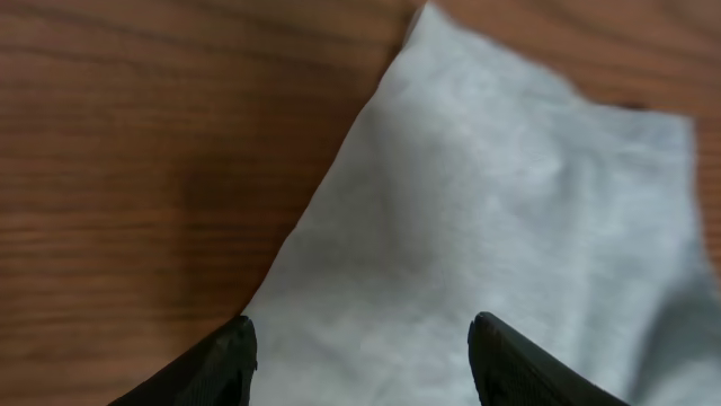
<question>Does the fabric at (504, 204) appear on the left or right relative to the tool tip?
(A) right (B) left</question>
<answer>A</answer>
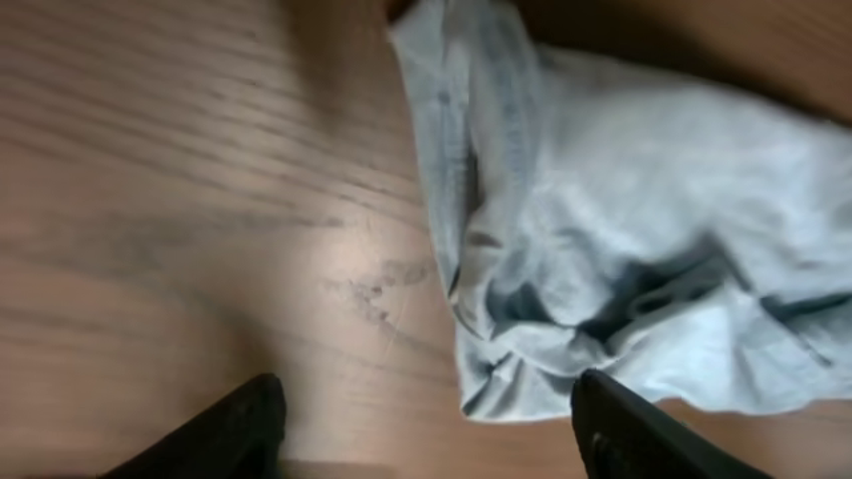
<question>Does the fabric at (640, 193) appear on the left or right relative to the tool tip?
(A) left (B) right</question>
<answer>B</answer>
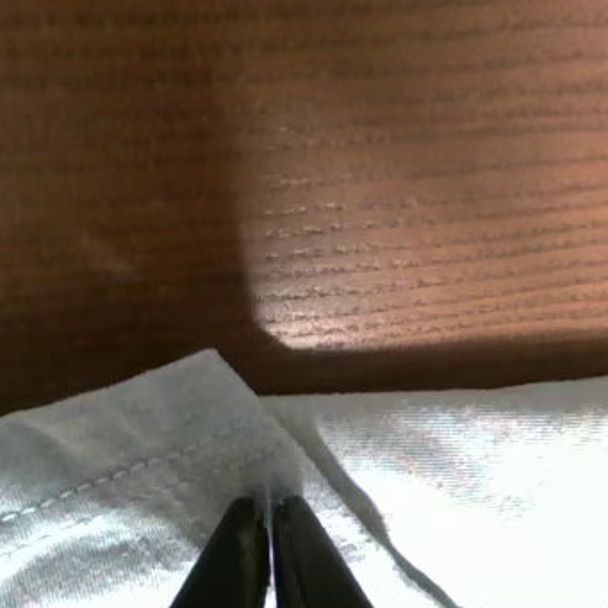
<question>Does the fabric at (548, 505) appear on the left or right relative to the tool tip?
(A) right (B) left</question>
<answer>A</answer>
